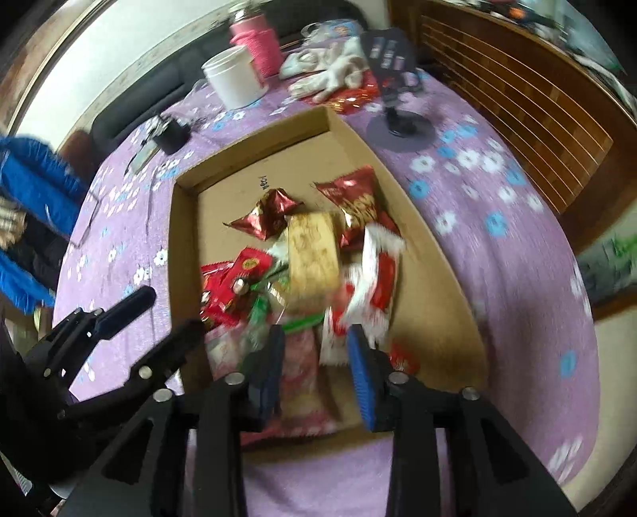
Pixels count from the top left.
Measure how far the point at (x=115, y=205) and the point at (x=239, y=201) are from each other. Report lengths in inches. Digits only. 14.0
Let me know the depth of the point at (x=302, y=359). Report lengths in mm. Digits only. 162
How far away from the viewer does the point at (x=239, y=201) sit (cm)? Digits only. 25.6
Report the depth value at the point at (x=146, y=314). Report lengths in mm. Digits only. 240
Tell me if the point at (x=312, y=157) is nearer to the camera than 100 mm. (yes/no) No.
